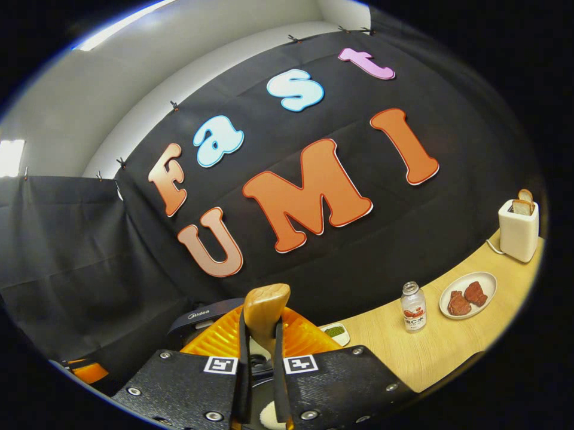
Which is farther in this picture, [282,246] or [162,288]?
[162,288]

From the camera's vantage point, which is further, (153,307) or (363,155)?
(153,307)

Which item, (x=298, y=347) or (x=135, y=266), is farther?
(x=135, y=266)

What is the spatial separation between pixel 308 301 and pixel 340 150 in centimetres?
64.1

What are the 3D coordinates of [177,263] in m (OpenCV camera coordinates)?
(-0.559, 0.285, 0.849)

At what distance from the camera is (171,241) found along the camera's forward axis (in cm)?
84.6

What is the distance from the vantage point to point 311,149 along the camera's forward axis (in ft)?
2.024

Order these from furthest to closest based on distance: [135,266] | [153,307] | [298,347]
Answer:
[135,266] > [153,307] > [298,347]

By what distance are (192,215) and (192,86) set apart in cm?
83.4

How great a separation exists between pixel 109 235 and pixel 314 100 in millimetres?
1199

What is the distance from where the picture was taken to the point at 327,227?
0.636 m

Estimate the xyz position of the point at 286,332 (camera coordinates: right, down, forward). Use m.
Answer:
(0.002, 0.079, 0.093)

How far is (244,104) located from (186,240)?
74.4cm

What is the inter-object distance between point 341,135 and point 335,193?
0.233 m

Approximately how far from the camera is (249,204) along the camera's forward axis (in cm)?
69.5

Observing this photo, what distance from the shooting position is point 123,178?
2.913 feet

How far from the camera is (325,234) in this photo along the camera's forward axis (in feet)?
2.105

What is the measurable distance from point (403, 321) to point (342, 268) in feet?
1.045

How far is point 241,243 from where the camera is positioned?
72.4 centimetres

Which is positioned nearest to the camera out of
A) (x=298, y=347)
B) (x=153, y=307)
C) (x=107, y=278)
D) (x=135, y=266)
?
(x=298, y=347)

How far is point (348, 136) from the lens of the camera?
58.5 centimetres

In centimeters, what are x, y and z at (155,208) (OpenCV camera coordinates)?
(-68.8, -4.3, 83.7)

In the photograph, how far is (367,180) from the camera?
23.19 inches
